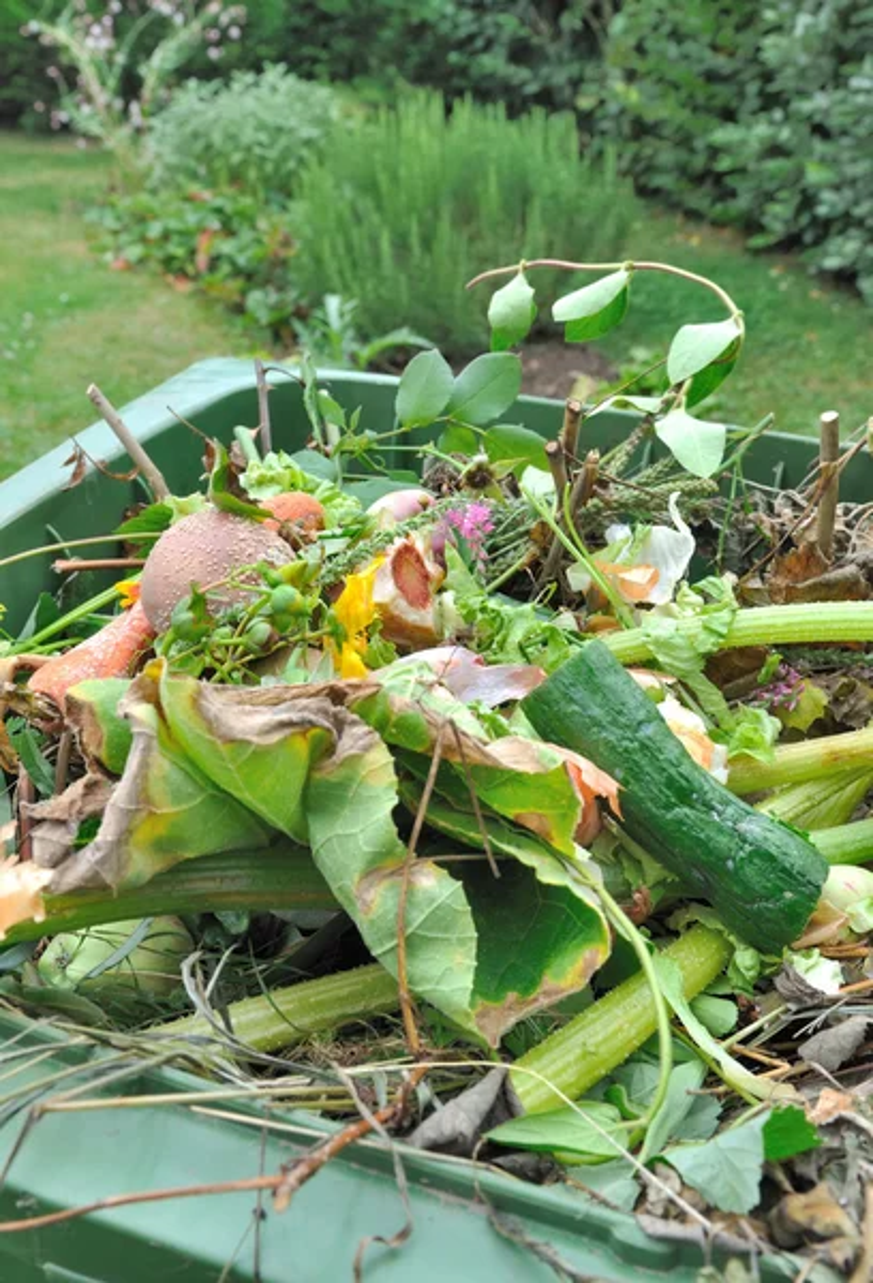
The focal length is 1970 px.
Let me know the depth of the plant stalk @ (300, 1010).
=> 32.9 inches
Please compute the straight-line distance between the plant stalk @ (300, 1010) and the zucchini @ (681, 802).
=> 7.4 inches
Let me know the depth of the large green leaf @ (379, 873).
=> 31.0 inches
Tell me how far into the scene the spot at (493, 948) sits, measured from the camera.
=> 32.2 inches
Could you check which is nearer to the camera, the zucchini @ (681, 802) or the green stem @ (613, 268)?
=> the zucchini
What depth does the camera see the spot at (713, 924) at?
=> 34.6 inches
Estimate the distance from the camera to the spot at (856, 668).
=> 39.3 inches
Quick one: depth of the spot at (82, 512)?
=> 45.3 inches
